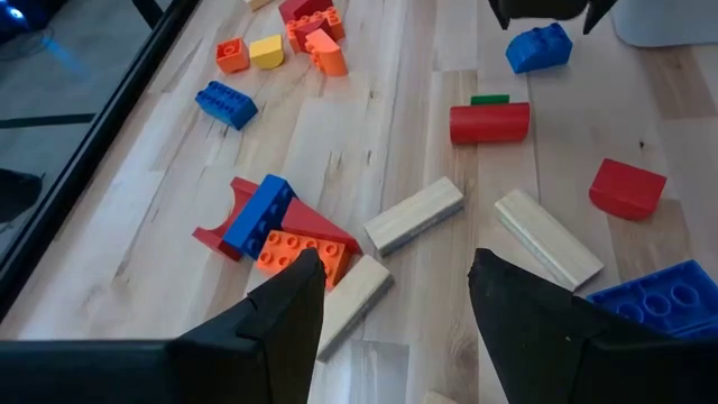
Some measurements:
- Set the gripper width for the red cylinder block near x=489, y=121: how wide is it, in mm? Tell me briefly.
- The red cylinder block near x=489, y=121 has a width of 30 mm.
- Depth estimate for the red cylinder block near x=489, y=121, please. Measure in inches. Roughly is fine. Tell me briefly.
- The range from the camera to the red cylinder block near x=489, y=121 is 11 in.
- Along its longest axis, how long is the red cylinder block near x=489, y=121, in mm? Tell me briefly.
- The estimated length of the red cylinder block near x=489, y=121 is 60 mm.
